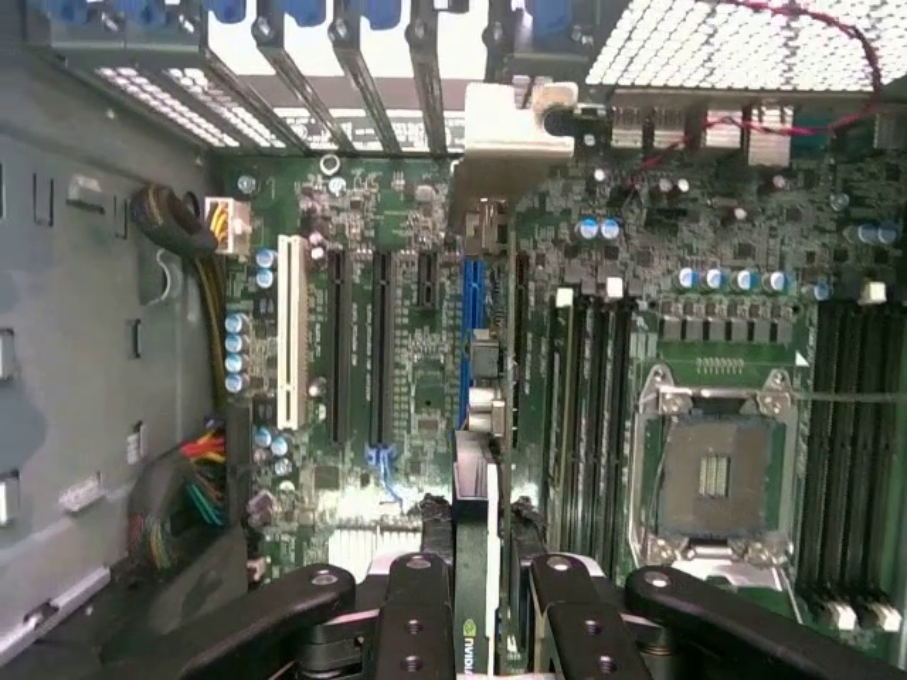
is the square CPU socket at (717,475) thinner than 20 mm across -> no
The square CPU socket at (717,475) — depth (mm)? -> About 262 mm from the camera.
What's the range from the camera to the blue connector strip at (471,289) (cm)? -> Roughly 24.7 cm from the viewpoint.
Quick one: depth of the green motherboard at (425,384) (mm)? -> Approximately 261 mm.
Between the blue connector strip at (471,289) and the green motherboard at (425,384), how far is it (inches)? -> Looks like 1.9 in.
